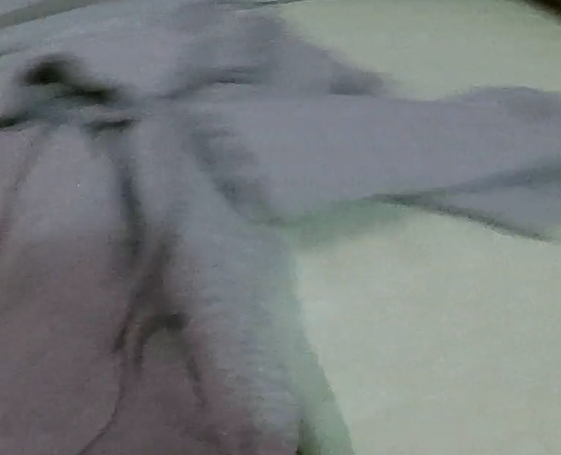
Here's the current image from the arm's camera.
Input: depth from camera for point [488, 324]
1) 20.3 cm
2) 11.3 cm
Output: 1
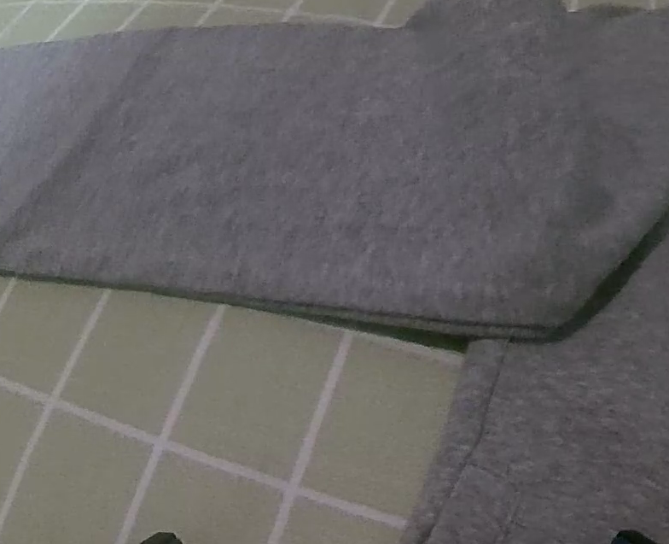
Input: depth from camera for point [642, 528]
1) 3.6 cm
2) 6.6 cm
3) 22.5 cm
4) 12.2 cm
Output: 4
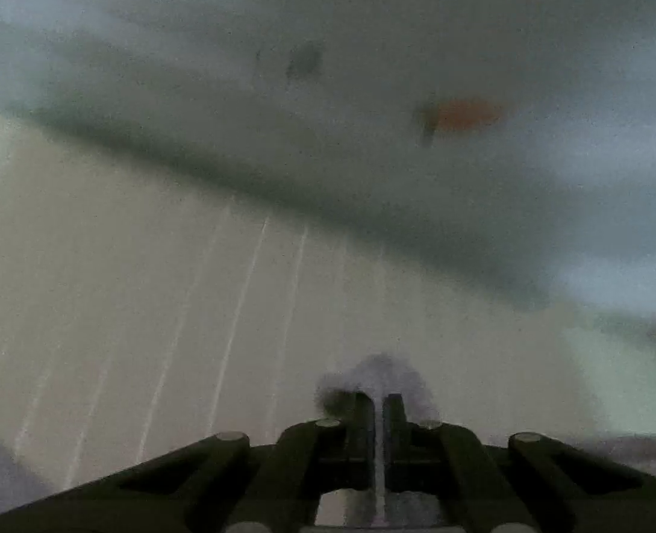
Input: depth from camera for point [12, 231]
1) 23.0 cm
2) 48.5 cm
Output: 1
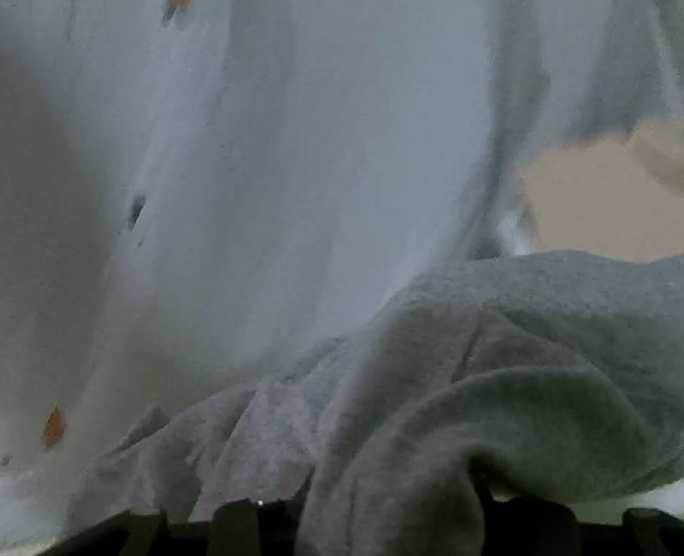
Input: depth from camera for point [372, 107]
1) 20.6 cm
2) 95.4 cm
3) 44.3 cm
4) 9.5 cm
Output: 3
